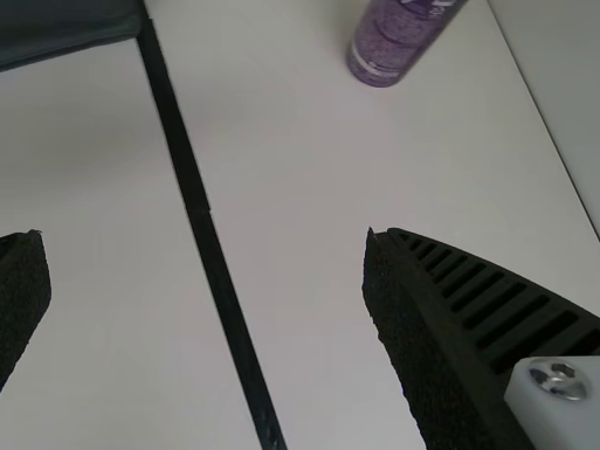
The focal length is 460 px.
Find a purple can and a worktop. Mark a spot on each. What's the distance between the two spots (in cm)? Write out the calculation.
Purple can: at (405, 22), depth ≈ 31.6 cm
Worktop: at (275, 154), depth ≈ 37.7 cm
Offset across the image ≈ 12.0 cm
Depth offset = 37.7 - 31.6 = 6.1 cm
Total distance = √(offset across the image² + depth offset²) = √(12.0² + 6.1²) = 13.5 cm
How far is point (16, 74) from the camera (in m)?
0.38
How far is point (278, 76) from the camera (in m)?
0.39
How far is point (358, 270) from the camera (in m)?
0.36
